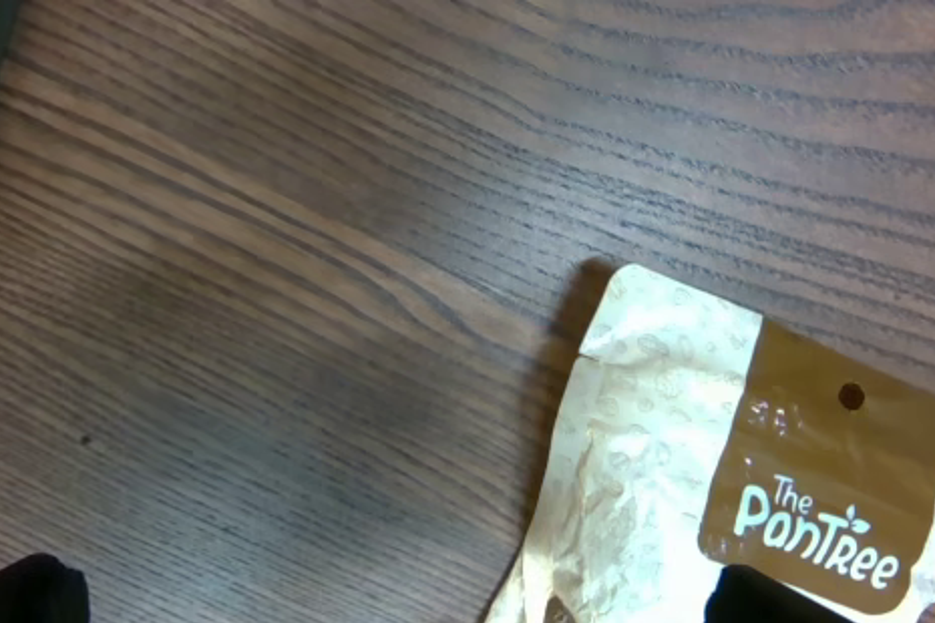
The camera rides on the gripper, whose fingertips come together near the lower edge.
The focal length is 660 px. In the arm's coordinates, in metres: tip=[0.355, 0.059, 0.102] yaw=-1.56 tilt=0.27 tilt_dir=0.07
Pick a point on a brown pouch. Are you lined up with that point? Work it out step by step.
Brown pouch: at (751, 453)
Where the gripper would land: (391, 406)
Gap right in the picture: about 0.096 m
Gap up in the picture: about -0.003 m
Picture right, in the arm's axes = (cos(yaw), sin(yaw)) = (cos(-1.56), sin(-1.56)) = (0.011, -1.000)
Picture up, in the arm's axes = (-sin(yaw), cos(yaw)) = (1.000, 0.011)
Move = gap right * picture right + gap up * picture up = 0.096 * (0.011, -1.000) + (-0.003) * (1.000, 0.011) = (-0.002, -0.096) m
Goal = tip + move = (0.355, 0.059) + (-0.002, -0.096) = (0.353, -0.037) m
Distance to move = sqrt((-0.002)^2 + (-0.096)^2) = 0.096 m
Lined up (within 0.02 m)? 0.096 >= 0.02, so no
